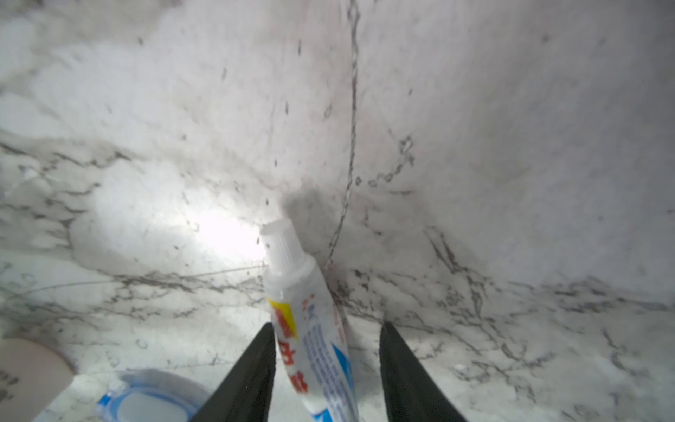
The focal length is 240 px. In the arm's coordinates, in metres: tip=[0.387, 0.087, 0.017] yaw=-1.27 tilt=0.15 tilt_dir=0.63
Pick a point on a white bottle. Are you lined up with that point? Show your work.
White bottle: pixel (306, 317)
Where the gripper would land: (330, 339)
Gap right in the image ≈ -0.008 m
Gap up in the image ≈ 0.020 m
Image right, in the arm's axes = (cos(yaw), sin(yaw)) = (cos(-1.27), sin(-1.27)) = (0.296, -0.955)
Image up, in the arm's axes = (-sin(yaw), cos(yaw)) = (0.955, 0.296)
Move = gap right × image right + gap up × image up = -0.008 × (0.296, -0.955) + 0.020 × (0.955, 0.296) = (0.017, 0.014) m
Goal = tip + move = (0.387, 0.087) + (0.017, 0.014) = (0.404, 0.101) m
Distance to move = √(0.017² + 0.014²) = 0.022 m
Lined up (within 0.02 m)? 0.022 ≥ 0.02, so no
